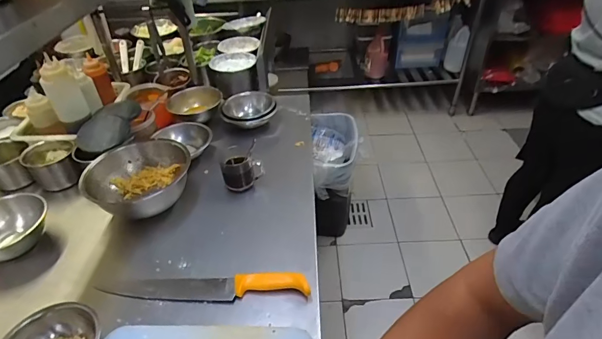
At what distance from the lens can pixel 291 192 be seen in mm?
927

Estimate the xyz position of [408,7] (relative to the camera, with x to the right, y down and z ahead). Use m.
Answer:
(0.738, -1.113, 2.509)

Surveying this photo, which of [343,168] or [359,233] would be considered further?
[359,233]

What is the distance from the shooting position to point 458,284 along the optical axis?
40.0cm

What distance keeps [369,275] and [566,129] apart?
3.479 feet

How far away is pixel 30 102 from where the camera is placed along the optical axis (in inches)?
40.80

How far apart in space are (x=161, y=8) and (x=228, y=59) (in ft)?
0.981

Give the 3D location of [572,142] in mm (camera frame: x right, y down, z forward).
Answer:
(1162, -115, 1565)

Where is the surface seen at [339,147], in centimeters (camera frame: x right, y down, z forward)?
(18.5, -10.4, 175.7)

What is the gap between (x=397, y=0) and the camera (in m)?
2.453

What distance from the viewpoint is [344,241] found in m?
1.877

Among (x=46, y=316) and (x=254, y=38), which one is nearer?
(x=46, y=316)

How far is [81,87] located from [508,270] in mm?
1131

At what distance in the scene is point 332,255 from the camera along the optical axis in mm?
1816

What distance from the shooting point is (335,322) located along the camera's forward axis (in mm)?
1570

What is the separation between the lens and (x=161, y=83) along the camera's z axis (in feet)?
4.040

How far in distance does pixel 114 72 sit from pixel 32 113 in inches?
12.49

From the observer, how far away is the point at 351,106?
274.7cm

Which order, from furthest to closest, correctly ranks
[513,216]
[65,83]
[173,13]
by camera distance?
1. [513,216]
2. [173,13]
3. [65,83]

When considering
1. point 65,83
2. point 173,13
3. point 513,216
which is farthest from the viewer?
point 513,216

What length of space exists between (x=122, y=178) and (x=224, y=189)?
24.5 cm

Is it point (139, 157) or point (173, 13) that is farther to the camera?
point (173, 13)

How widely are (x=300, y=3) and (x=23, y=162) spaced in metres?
2.263
